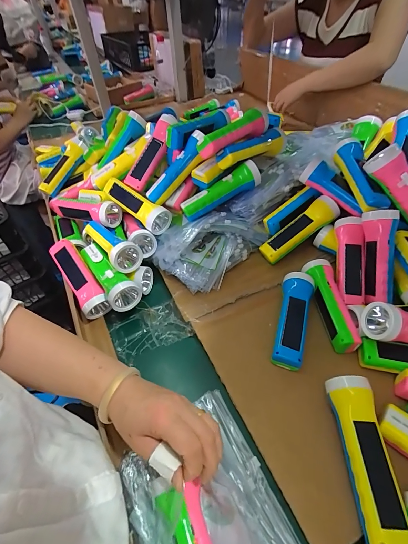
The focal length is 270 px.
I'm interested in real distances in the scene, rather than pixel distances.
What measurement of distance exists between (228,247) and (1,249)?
806 millimetres

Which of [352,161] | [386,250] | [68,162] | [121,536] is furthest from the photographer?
[68,162]

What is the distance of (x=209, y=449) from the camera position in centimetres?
26.5

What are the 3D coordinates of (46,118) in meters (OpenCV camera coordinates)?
(-0.671, -0.655, 1.146)

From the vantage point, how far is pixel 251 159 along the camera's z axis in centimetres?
53.0

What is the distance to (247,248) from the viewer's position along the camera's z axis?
552 mm

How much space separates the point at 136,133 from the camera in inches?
25.84

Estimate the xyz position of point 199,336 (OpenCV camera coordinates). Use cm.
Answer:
(-0.8, 10.7, 44.6)

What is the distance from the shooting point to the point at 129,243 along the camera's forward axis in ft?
1.550

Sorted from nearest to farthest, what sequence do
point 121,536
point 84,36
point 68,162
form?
point 121,536 < point 68,162 < point 84,36

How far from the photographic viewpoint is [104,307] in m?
0.490

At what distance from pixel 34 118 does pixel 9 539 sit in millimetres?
1395

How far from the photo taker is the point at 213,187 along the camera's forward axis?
528 millimetres

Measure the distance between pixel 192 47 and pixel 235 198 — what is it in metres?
1.008

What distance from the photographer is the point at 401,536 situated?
0.260 m

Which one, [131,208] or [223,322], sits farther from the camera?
[131,208]

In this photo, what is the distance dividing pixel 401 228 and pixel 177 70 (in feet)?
4.112

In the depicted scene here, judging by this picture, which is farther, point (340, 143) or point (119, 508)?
point (340, 143)

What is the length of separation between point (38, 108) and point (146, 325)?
119.5 centimetres

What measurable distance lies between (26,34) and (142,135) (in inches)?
85.77

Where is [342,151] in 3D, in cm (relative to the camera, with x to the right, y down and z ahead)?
(26.4, -22.9, 51.4)

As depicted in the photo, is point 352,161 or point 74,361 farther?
point 352,161

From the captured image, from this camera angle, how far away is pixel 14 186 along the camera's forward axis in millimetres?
1164
